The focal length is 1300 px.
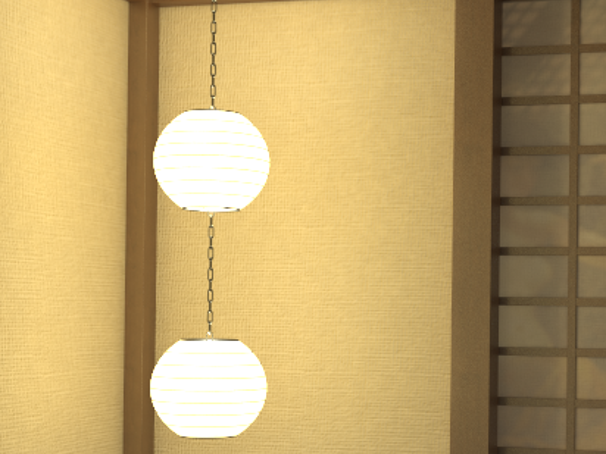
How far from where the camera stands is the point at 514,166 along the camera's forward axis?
15.3ft

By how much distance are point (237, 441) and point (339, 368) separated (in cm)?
48

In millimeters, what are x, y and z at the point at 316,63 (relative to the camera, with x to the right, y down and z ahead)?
(56, -592, 4818)

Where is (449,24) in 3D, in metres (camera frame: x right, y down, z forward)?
(0.52, -0.72, 4.65)

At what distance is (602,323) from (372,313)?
2.69ft

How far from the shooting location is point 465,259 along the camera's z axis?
4.52m

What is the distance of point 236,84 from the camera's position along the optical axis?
4.93 meters

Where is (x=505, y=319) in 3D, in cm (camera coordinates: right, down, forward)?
(73, 33, 463)

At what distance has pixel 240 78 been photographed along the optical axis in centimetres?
493

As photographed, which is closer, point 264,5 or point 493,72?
point 493,72

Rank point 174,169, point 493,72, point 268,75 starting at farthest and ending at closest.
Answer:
point 268,75, point 493,72, point 174,169

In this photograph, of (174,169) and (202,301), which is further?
(202,301)

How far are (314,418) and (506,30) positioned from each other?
1.57 metres

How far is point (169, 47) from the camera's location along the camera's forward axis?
503 cm

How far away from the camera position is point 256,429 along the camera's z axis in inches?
190

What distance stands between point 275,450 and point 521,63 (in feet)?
5.46

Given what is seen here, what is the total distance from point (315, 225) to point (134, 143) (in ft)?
2.45

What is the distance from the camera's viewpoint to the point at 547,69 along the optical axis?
464 centimetres

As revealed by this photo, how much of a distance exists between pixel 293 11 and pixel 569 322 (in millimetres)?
1522

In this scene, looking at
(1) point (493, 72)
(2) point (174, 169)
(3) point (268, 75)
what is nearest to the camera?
(2) point (174, 169)

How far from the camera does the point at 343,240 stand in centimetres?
474

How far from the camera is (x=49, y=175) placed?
4.47 metres
